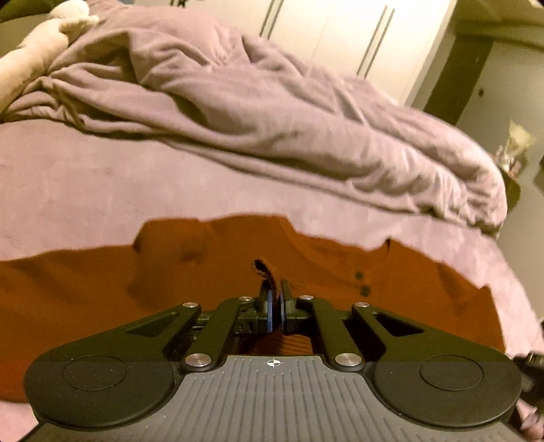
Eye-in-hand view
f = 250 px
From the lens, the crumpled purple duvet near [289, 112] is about 16 inches away.
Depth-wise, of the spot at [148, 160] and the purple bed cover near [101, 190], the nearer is the purple bed cover near [101, 190].
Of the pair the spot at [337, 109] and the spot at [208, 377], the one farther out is the spot at [337, 109].
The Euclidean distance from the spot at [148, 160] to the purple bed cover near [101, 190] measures 4 inches.
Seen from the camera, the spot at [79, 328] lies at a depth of 6 inches.
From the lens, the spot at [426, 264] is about 13 inches away.
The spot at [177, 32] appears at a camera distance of 19 inches.
